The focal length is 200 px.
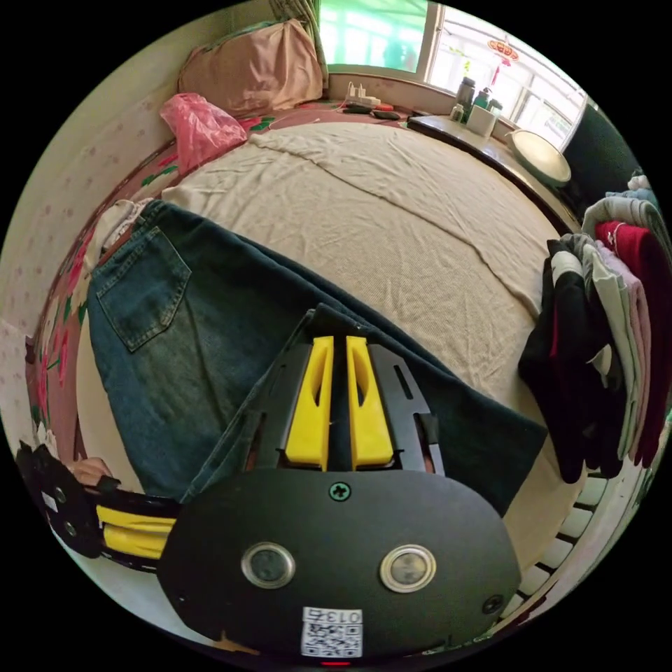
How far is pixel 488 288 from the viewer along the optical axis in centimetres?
23.6

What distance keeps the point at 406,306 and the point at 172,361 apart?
290 millimetres

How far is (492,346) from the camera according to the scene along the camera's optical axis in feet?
0.702

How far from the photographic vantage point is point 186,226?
0.223 meters

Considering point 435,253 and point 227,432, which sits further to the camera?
point 435,253

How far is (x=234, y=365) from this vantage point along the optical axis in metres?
0.190

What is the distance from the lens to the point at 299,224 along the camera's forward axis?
256 mm

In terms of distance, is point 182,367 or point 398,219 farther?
point 398,219

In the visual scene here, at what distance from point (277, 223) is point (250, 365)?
21.1 cm

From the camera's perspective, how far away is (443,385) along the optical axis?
17.3 centimetres

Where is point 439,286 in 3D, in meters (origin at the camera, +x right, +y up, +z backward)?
(0.141, 0.073, -0.233)

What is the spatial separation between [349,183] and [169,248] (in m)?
0.321

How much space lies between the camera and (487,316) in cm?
22.4

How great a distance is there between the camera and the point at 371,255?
0.242 metres

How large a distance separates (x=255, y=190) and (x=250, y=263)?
20.4 centimetres

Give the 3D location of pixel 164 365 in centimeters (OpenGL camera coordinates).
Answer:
(-20.5, -2.9, -18.5)

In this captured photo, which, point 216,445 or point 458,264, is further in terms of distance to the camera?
point 458,264

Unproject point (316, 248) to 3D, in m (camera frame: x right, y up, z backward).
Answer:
(-0.023, 0.124, -0.244)

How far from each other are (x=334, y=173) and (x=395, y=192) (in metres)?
0.122

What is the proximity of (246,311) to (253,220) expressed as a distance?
16.7 centimetres

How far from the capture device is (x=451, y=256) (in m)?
0.247
